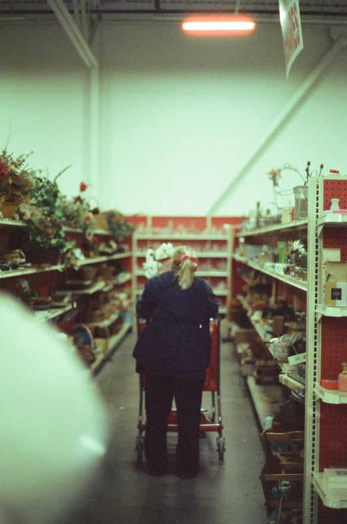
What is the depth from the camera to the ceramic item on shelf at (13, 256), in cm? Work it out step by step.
Opposite edges: (4, 256), (25, 256)
Physical size across the line of sight ≈ 16.6 cm
Apparent size = 25 - 4 = 21 px
Focal length ≈ 470 px
Depth = focal length * physical size / apparent size = 470 * 16.6 / 21 = 371.5 cm
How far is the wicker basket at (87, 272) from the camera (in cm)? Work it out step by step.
Opposite edges: (78, 272), (97, 272)
Physical size across the line of sight ≈ 24.7 cm
Apparent size = 97 - 78 = 19 px
Depth = focal length * physical size / apparent size = 470 * 24.7 / 19 = 611.0 cm
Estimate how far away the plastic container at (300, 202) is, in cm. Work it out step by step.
Opposite edges: (300, 185), (300, 219)
Physical size across the line of sight ≈ 22.6 cm
Apparent size = 219 - 185 = 34 px
Depth = focal length * physical size / apparent size = 470 * 22.6 / 34 = 312.4 cm
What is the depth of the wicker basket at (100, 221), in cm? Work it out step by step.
Opposite edges: (102, 213), (102, 230)
Physical size across the line of sight ≈ 27.6 cm
Apparent size = 230 - 213 = 17 px
Depth = focal length * physical size / apparent size = 470 * 27.6 / 17 = 763.1 cm
